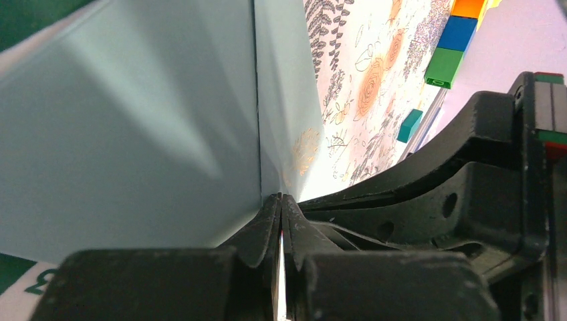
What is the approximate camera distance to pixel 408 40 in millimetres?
247

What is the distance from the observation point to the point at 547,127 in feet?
0.25

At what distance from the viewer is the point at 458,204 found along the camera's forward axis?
0.239 feet

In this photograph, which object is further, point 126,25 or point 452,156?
point 452,156

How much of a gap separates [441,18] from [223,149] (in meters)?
0.33

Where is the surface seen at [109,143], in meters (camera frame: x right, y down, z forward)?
(-0.042, -0.005, 0.068)

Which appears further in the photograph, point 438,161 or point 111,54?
point 438,161

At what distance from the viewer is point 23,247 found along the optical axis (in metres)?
0.06

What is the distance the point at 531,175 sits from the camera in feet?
0.23

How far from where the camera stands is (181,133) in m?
0.08

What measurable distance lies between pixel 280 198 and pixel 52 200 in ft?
0.28

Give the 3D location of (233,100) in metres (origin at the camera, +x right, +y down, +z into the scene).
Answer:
(-0.017, -0.021, 0.097)

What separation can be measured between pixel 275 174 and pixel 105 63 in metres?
0.09

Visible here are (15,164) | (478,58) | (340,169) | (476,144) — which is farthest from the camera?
(478,58)

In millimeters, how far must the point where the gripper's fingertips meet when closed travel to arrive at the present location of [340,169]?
94

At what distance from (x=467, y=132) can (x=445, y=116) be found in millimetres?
682

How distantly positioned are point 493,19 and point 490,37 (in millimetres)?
34

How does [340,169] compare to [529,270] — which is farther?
[340,169]

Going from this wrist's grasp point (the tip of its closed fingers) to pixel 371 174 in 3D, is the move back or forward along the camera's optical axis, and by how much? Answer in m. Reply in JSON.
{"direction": "forward", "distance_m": 0.182}

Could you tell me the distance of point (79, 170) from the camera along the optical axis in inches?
2.55

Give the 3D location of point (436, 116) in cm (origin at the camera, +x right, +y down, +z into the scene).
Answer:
(33.6, -10.6, 63.3)

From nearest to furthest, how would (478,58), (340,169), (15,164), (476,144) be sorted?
(15,164) → (476,144) → (340,169) → (478,58)

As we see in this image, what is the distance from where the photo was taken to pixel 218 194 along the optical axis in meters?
0.11

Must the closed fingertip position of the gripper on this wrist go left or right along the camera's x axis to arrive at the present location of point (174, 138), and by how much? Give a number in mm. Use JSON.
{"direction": "left", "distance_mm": 30}

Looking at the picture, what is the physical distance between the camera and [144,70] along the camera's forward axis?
6.8 cm

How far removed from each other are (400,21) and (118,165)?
21.6 centimetres

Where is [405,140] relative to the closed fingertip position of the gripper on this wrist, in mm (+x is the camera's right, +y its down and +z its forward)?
(158, -48, 221)
